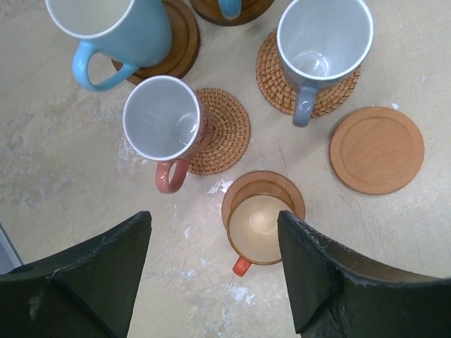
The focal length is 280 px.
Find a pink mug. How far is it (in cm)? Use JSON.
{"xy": [168, 124], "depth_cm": 29.1}
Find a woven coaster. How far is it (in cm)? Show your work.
Location: (226, 148)
Edge pixels: (217, 172), (225, 92)
Size in the image = √((225 − 217)² + (172 − 92)²) = 80 px
Actual size ≈ 9.0 cm
Distance = focal length × actual size ÷ size in the image = 280 × 9.0 ÷ 80 = 31.5 cm
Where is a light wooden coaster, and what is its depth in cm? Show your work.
Location: (376, 144)
Edge pixels: (330, 150), (423, 150)
Size in the image = 423 − 330 = 93 px
Actual size ≈ 9.0 cm
Distance = focal length × actual size ÷ size in the image = 280 × 9.0 ÷ 93 = 27.1 cm
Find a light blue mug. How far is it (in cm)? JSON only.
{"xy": [130, 31], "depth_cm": 22.6}
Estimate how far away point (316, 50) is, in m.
0.274
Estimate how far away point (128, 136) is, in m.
0.228
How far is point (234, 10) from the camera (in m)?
0.227
